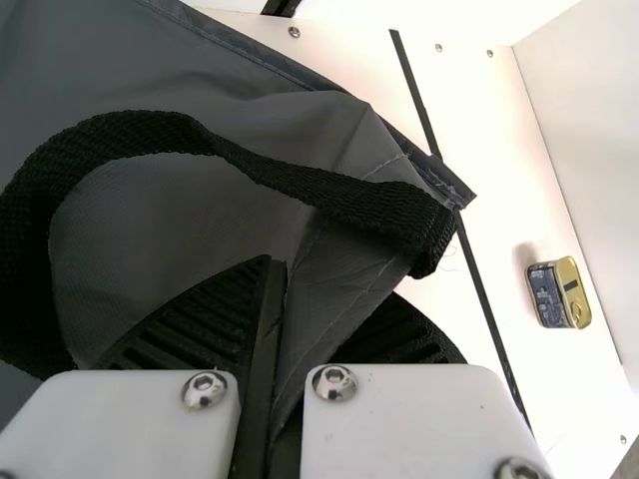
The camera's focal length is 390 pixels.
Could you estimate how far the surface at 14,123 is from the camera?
Close to 25 cm.

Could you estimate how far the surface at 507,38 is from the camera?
Close to 67 cm.

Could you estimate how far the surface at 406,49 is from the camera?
Close to 53 cm.

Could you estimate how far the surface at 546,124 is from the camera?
Close to 67 cm.

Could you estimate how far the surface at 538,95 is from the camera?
Close to 68 cm.

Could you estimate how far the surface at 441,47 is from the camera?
Close to 58 cm.

